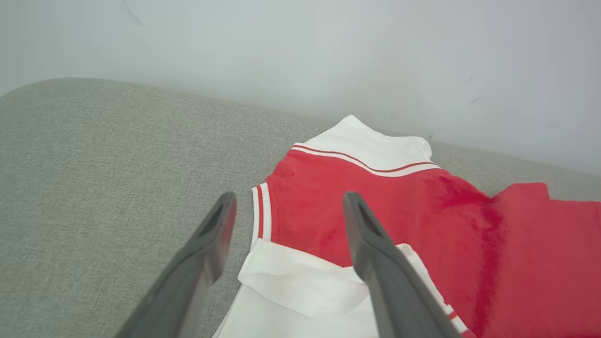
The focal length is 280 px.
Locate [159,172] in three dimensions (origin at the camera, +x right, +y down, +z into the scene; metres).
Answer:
(-0.120, 0.003, 0.224)

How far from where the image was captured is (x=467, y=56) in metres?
0.42

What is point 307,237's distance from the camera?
8.01 inches

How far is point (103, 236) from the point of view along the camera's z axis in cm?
18.0

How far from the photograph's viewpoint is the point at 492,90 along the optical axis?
459mm

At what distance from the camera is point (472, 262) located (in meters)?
0.23

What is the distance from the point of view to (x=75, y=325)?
0.473 ft

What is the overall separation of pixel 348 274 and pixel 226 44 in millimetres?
378

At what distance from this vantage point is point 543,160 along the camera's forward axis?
1.860ft

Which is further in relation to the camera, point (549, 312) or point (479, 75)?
point (479, 75)

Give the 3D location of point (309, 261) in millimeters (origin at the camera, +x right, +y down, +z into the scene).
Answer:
(6, 66, 193)

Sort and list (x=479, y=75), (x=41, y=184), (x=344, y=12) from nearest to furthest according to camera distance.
(x=41, y=184), (x=344, y=12), (x=479, y=75)

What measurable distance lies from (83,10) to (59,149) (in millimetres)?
295

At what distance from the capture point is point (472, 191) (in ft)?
0.89

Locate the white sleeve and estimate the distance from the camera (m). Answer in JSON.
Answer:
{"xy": [298, 303], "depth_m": 0.171}

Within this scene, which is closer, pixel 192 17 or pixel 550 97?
pixel 192 17

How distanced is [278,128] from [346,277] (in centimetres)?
17.6

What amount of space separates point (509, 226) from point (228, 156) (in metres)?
0.27
